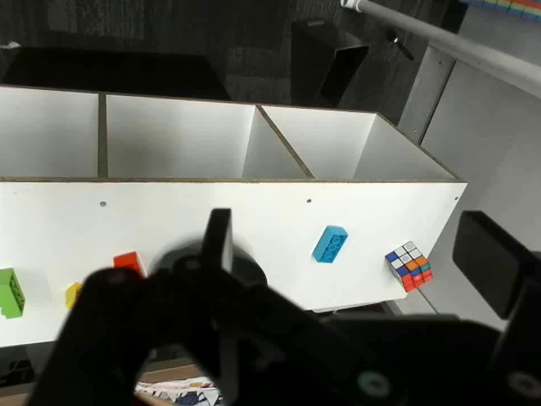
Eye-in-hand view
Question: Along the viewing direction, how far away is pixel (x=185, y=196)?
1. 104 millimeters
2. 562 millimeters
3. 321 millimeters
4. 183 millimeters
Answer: 2. 562 millimeters

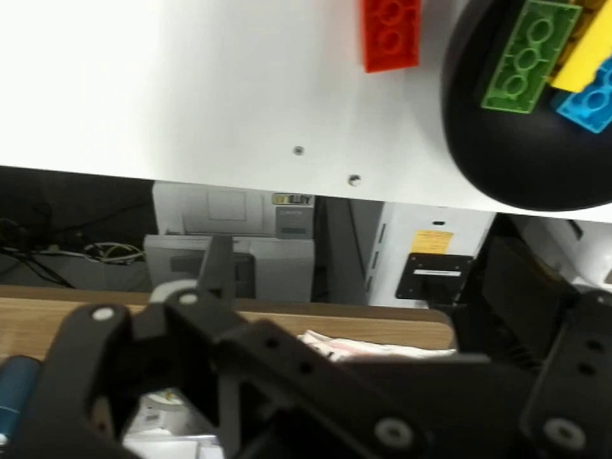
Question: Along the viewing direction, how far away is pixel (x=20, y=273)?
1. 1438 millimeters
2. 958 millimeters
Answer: 1. 1438 millimeters

